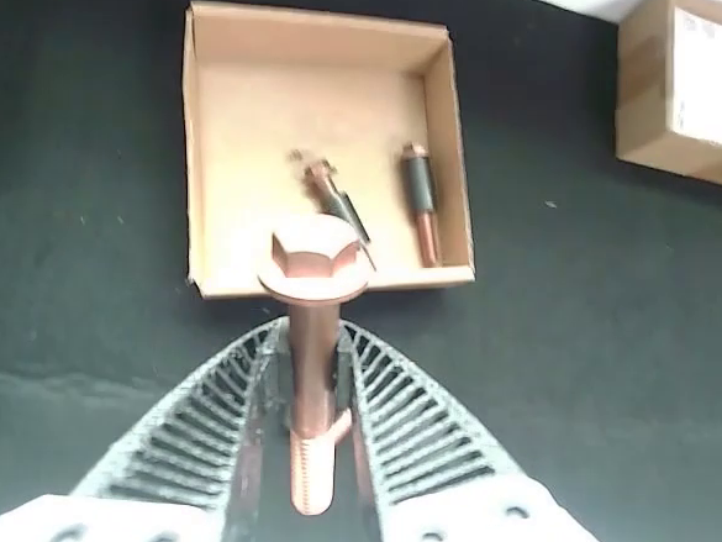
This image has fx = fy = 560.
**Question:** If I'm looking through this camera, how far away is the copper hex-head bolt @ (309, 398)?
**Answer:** 135 mm

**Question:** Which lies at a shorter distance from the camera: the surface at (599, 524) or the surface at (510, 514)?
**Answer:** the surface at (510, 514)

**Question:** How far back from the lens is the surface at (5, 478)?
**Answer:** 261 mm

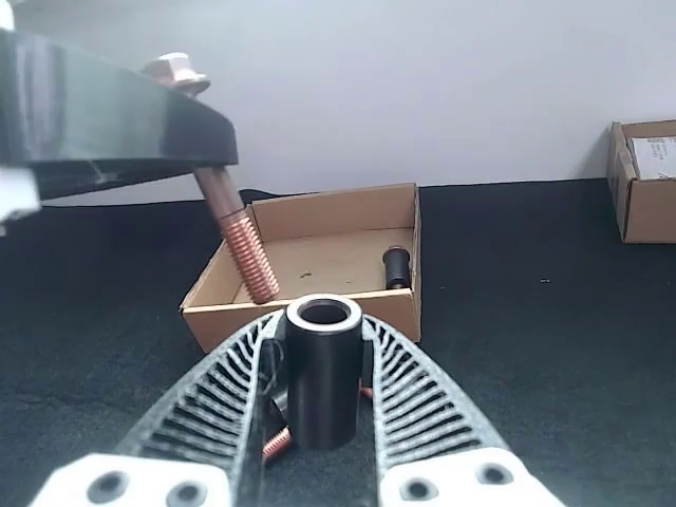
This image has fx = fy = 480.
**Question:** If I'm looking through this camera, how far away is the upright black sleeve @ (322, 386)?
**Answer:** 121 mm

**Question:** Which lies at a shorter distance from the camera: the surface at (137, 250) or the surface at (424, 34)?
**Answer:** the surface at (424, 34)

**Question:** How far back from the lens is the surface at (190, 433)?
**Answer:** 88 mm

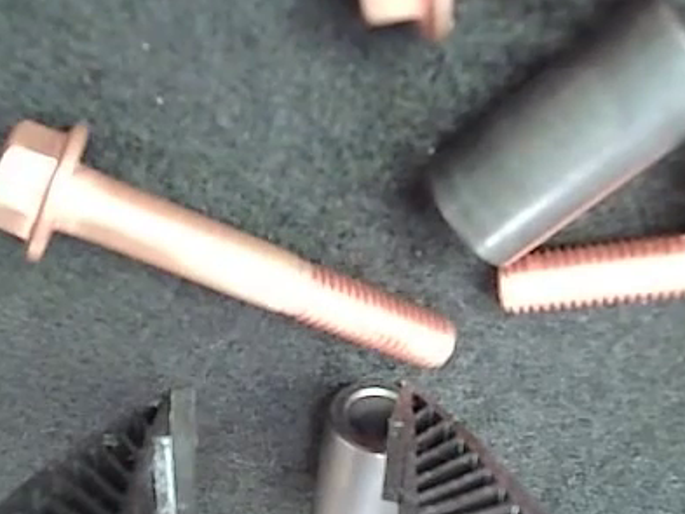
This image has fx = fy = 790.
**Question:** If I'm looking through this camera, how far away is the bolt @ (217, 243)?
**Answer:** 108 mm

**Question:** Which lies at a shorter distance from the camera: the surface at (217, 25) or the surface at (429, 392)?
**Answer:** the surface at (217, 25)

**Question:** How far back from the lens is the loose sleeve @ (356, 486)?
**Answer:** 128 mm

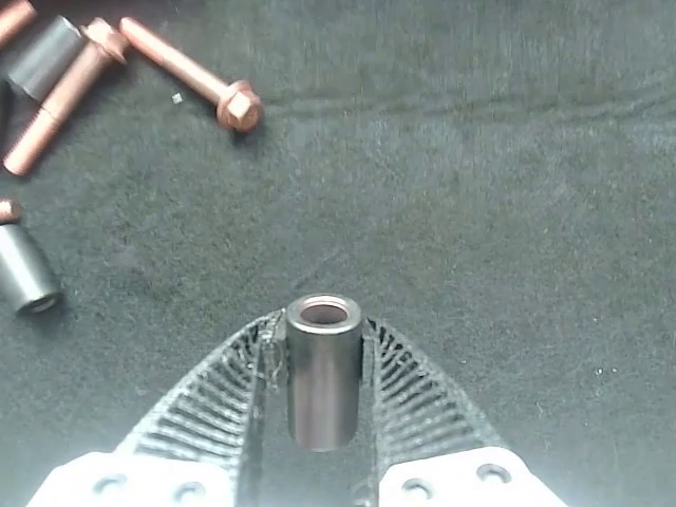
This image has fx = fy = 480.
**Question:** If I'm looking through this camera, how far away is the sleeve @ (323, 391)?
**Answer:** 120 mm

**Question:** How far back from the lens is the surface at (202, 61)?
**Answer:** 219 mm

